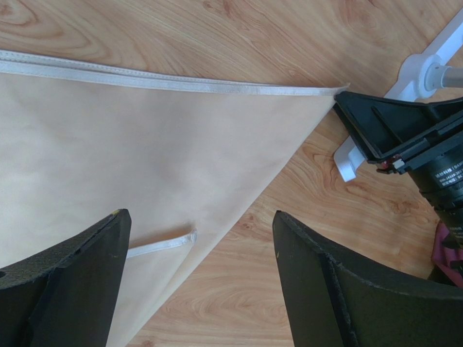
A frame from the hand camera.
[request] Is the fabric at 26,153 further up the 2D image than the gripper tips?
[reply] yes
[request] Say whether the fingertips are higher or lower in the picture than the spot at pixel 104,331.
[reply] higher
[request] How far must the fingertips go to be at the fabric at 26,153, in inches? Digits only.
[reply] 6.4
